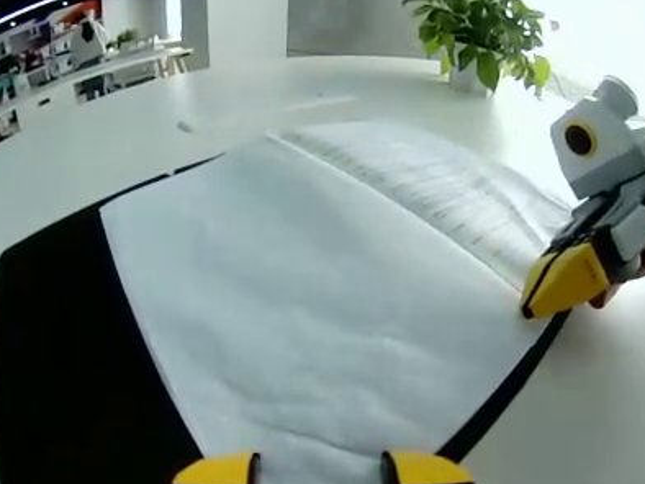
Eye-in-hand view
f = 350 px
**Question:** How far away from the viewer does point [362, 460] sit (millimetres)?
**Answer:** Somewhere near 110 millimetres.

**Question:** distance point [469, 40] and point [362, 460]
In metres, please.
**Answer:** About 0.876 metres, straight-line.

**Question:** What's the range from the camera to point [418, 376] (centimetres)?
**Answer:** Estimated at 13.9 centimetres.

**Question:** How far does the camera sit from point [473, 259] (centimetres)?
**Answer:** The camera is 20.2 centimetres from point [473, 259].

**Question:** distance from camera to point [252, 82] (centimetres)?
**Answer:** I'd say 67.0 centimetres.

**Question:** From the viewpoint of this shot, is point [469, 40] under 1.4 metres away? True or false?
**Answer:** true

